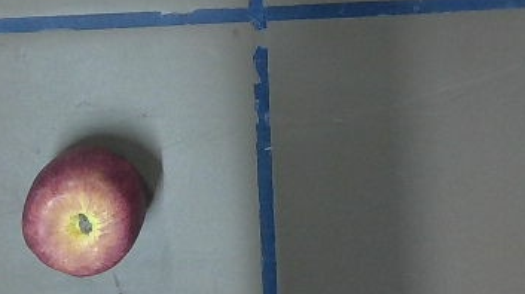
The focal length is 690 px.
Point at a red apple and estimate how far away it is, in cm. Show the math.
Position in the image: (85, 204)
Edges: (55, 269), (113, 153)
Size in the image = sqrt((113 - 55)^2 + (269 - 153)^2) = 130 px
True size: about 7.7 cm
Depth = focal length * true size / size in the image = 690 * 7.7 / 130 = 40.9 cm
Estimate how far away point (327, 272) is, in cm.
47.4
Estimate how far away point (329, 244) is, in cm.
47.1
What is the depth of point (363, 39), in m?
0.450
